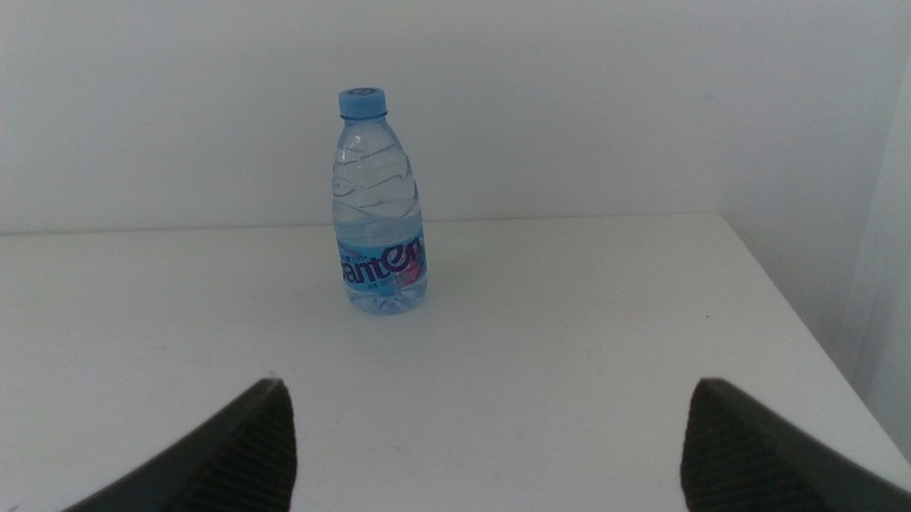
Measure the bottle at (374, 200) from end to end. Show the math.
Physical size ≈ 16.7 cm
Edges: (359, 89), (391, 313)
Size in the image = √((391 − 359)² + (313 − 89)²) = 226 px
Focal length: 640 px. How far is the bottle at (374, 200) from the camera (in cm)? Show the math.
Depth = focal length × physical size ÷ size in the image = 640 × 16.7 ÷ 226 = 47.3 cm
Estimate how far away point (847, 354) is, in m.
0.688
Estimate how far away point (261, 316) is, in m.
0.506
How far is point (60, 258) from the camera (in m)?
0.627
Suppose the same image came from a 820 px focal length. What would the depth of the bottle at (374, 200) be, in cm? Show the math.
Depth = focal length × physical size ÷ size in the image = 820 × 16.7 ÷ 226 = 60.6 cm
